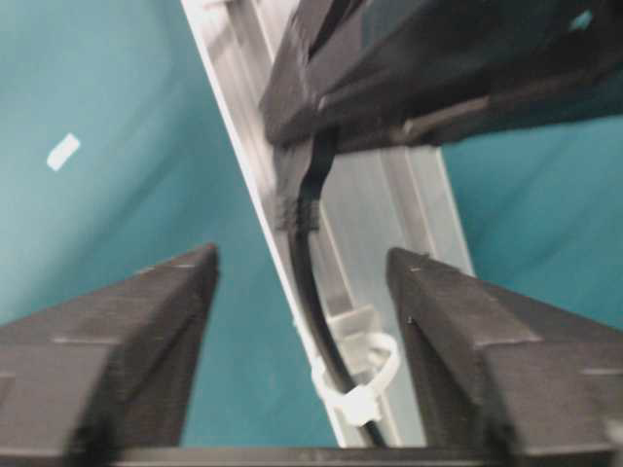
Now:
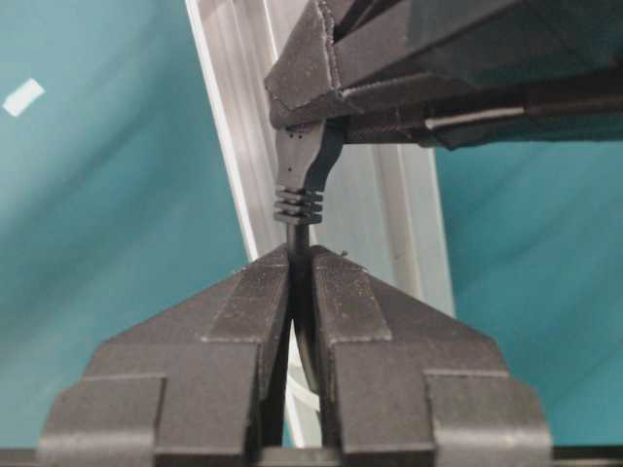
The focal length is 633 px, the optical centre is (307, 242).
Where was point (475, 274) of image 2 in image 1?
[504, 281]
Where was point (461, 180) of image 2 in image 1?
[478, 190]
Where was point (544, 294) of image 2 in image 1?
[578, 295]
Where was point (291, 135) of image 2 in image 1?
[286, 151]
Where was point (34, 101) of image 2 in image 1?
[72, 155]
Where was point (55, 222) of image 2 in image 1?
[100, 262]
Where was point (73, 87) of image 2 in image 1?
[106, 138]
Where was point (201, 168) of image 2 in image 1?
[228, 201]
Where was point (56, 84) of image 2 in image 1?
[92, 136]
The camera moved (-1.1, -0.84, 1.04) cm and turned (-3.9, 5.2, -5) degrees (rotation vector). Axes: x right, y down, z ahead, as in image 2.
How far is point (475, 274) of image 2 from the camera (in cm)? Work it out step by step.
In image 1: (504, 281)
Lens distortion: small
With the camera's turn undone = (504, 281) rotated by (3.9, -5.2, 5) degrees = (440, 252)
Disparity in x = 440 - 475 = -35 px
Pixels from centre = 440 - 307 = 133 px
Depth = (focal length * move right - pixels from centre * move ahead) / disparity = (633 * (-1.1) - 133 * 1.04) / (-35) = (-696.3 - 138.32) / (-35) = -834.62 / (-35) = 23.8 cm
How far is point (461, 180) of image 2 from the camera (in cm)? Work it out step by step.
In image 1: (478, 190)
Lens distortion: small
With the camera's turn undone = (478, 190) rotated by (3.9, -5.2, 5) degrees = (424, 160)
Disparity in x = 424 - 461 = -37 px
Pixels from centre = 424 - 307 = 117 px
Depth = (focal length * move right - pixels from centre * move ahead) / disparity = (633 * (-1.1) - 117 * 1.04) / (-37) = (-696.3 - 121.68) / (-37) = -817.98 / (-37) = 22.1 cm
